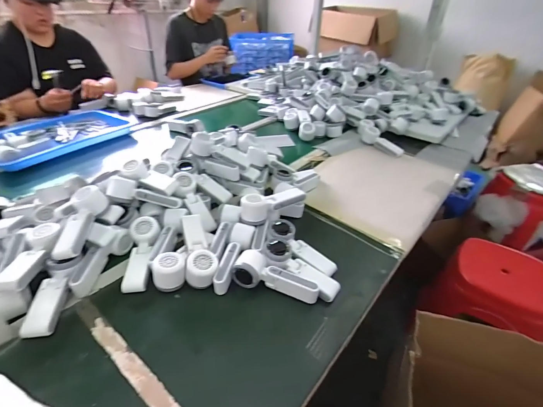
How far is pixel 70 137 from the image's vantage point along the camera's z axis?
114.5cm

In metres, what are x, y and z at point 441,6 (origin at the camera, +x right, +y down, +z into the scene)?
(0.753, -0.869, 1.331)

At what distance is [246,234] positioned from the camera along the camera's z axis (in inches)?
25.78

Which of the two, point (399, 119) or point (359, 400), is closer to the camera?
point (359, 400)

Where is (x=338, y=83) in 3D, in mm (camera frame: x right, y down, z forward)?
(296, -533, 1336)

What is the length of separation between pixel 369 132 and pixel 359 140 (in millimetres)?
50

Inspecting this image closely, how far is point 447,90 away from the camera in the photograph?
1369mm

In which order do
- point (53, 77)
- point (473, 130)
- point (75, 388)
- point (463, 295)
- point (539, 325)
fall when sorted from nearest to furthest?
point (75, 388) < point (539, 325) < point (463, 295) < point (53, 77) < point (473, 130)

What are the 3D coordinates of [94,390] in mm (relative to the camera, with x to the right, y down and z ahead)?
(-253, 267, 431)

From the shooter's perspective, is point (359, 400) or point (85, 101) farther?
point (85, 101)

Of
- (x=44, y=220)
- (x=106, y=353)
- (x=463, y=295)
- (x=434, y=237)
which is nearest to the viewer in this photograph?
(x=106, y=353)

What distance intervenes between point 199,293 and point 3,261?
35.8 centimetres

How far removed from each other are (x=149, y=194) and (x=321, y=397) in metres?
0.739

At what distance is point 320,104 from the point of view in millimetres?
1208

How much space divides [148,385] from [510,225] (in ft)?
5.113

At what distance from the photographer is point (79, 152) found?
3.472 feet

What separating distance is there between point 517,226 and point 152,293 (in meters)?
1.508

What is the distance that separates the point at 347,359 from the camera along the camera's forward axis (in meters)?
1.277

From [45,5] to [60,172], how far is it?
3.014 ft

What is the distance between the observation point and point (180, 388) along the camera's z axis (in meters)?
0.441

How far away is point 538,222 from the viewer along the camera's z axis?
128.8 cm

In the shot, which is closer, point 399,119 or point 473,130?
point 399,119

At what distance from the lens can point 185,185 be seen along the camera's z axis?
2.415 feet
